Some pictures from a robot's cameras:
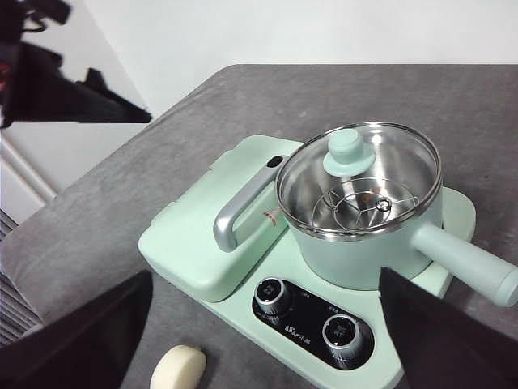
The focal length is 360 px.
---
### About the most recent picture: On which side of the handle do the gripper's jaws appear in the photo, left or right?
left

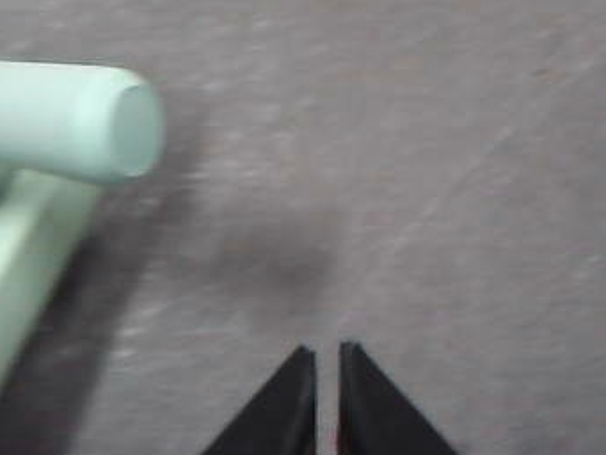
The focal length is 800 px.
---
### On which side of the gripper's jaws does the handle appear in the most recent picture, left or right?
left

